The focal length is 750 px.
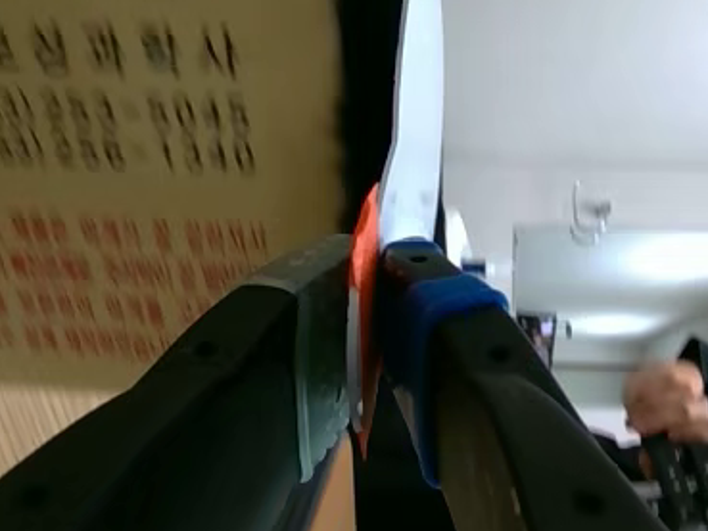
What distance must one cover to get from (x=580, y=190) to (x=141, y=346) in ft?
7.86

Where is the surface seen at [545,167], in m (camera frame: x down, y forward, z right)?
(-0.327, 2.449, 0.640)

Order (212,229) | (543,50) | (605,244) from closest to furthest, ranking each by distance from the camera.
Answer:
(212,229) → (543,50) → (605,244)

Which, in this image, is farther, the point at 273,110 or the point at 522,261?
the point at 522,261

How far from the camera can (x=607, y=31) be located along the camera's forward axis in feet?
5.45

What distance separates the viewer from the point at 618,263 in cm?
253.3

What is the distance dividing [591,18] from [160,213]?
1.67 metres

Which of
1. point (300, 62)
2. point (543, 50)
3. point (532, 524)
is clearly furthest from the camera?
point (543, 50)

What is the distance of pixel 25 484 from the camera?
0.07 metres

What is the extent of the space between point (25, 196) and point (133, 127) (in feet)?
0.10

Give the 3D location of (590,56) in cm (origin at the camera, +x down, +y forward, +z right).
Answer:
(-51.3, 177.2, 57.7)

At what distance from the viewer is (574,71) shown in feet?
6.08

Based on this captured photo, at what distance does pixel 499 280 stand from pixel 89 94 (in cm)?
240.8

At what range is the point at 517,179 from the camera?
97.01 inches

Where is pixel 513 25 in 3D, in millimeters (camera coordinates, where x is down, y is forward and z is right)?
(-558, 1702, 370)

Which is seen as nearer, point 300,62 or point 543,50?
point 300,62

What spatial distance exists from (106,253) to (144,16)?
0.05m

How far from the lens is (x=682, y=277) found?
100.75 inches

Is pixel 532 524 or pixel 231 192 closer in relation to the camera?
pixel 532 524

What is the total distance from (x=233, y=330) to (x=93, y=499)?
29mm

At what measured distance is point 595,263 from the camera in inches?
100.88

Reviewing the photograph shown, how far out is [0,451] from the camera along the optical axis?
0.716 feet

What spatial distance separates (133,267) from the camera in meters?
0.16
